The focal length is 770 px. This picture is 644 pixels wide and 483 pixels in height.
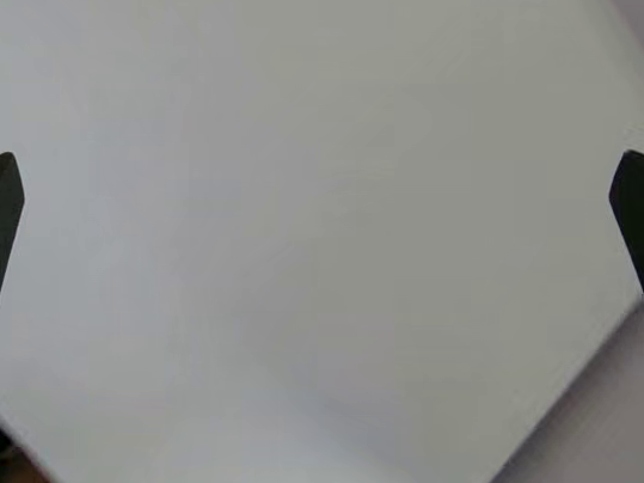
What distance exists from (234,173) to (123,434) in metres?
0.187

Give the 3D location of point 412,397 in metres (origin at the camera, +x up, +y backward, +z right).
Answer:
(-0.115, -0.584, 0.065)

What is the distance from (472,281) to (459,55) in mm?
182

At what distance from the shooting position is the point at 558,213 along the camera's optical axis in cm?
66.6

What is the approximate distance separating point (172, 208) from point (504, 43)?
0.324 m

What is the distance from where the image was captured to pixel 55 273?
466 mm

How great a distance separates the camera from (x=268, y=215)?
1.769ft

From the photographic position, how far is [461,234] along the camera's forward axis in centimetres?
61.7

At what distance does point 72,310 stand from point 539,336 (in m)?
0.375

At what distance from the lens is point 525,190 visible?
65.2cm

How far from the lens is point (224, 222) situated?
0.523 meters

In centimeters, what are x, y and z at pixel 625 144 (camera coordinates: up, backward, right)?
(8.7, -71.1, 26.7)

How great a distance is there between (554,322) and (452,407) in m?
0.123

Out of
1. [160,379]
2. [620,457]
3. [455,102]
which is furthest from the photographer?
[455,102]

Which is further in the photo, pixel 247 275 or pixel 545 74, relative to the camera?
pixel 545 74

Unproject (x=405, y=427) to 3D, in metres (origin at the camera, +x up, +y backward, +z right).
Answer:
(-0.135, -0.578, 0.059)

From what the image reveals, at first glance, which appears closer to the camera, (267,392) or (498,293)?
(267,392)

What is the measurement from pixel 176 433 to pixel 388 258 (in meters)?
0.202

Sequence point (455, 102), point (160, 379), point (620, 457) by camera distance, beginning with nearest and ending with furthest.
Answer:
point (160, 379) → point (620, 457) → point (455, 102)

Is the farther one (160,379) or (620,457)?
(620,457)

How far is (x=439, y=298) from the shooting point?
0.602 m

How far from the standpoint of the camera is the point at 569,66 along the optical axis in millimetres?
684

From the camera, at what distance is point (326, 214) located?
22.10 inches
